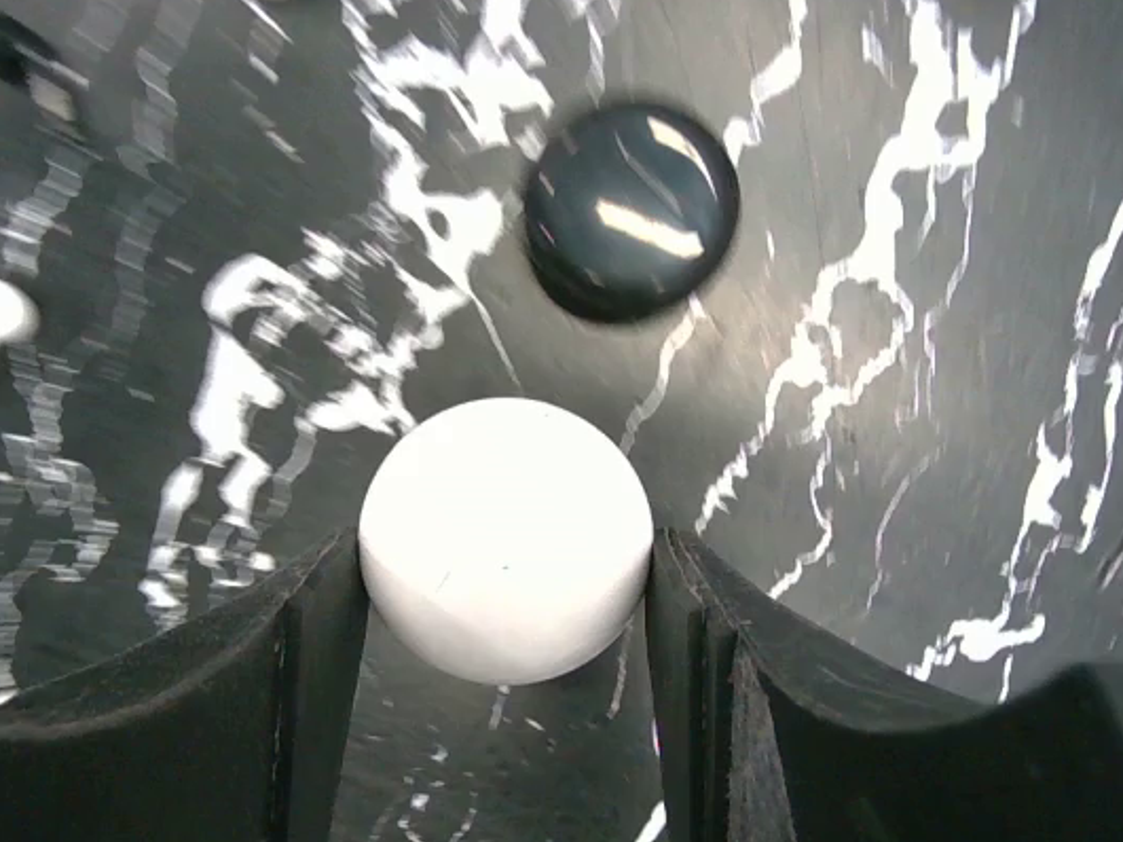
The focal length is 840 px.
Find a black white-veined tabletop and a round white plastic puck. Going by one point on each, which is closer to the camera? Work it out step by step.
Black white-veined tabletop: pixel (978, 316), depth ≈ 19.7 cm
Round white plastic puck: pixel (506, 540), depth ≈ 13.0 cm
Compare the depths: 13.0 < 19.7
Answer: round white plastic puck
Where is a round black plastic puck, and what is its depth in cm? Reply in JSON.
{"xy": [633, 212], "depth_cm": 17.9}
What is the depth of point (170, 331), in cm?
20.5
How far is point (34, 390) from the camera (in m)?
0.208
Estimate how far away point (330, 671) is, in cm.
11.8
